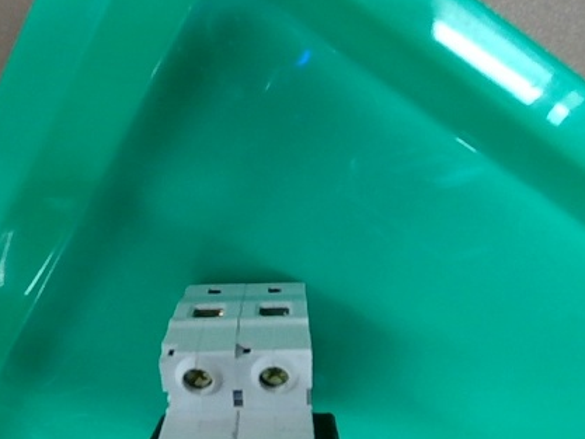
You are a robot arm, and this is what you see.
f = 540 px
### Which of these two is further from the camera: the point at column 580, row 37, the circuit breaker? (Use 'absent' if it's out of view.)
the point at column 580, row 37

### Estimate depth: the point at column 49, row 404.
182 millimetres

